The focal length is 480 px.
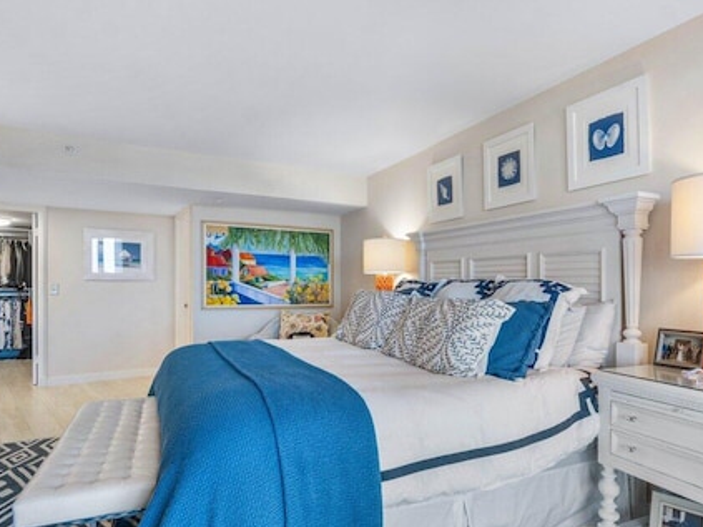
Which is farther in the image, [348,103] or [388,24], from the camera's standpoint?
[348,103]

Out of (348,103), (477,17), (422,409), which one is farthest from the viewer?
(348,103)

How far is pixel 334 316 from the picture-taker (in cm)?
544

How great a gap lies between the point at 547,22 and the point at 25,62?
260 cm

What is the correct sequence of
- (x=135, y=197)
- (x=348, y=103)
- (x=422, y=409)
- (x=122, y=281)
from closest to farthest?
(x=422, y=409) → (x=348, y=103) → (x=135, y=197) → (x=122, y=281)

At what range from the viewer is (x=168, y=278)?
20.1 feet

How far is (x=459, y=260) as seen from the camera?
3.50 meters

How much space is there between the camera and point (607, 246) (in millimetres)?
2417

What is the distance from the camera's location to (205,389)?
5.80ft

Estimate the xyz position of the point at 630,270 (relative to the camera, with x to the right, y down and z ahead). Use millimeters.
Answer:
(1348, 36, 2260)

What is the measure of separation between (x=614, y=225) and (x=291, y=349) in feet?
6.24

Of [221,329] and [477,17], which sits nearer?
[477,17]

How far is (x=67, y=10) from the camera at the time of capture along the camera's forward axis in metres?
2.19

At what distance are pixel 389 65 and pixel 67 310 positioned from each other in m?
4.76

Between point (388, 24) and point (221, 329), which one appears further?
point (221, 329)

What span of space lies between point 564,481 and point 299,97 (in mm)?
2582

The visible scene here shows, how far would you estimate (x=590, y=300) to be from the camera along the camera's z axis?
250cm

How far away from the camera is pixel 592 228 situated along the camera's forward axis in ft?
8.18

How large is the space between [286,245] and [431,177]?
2.00 meters

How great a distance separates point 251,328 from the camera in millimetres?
5202

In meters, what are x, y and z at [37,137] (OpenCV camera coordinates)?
(-2.29, -0.91, 3.73)

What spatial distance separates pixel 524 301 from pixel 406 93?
150cm

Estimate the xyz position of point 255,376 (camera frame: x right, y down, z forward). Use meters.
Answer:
(-0.38, 0.46, 1.92)
